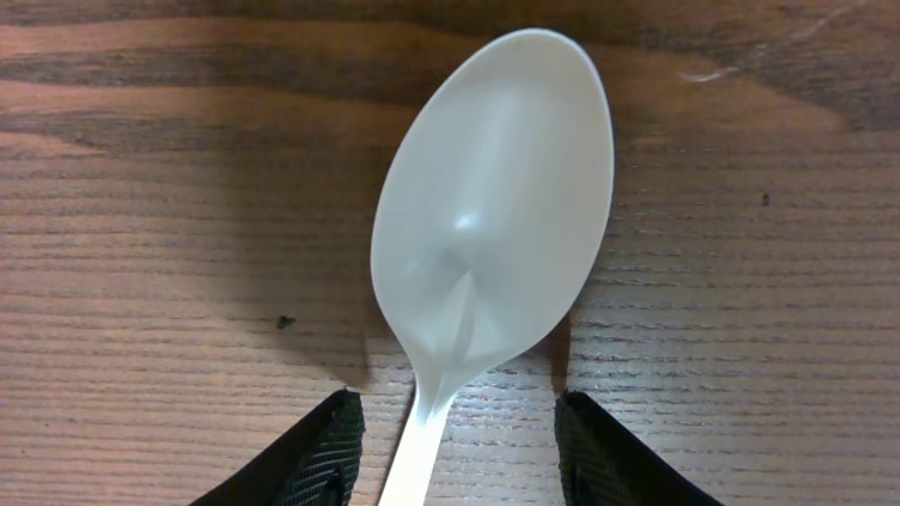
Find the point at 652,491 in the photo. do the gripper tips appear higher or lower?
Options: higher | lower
higher

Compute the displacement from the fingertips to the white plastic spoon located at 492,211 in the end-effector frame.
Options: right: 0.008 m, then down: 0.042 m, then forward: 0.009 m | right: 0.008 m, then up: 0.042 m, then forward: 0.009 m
right: 0.008 m, then up: 0.042 m, then forward: 0.009 m

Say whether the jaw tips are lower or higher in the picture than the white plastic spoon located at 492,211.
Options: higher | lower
lower

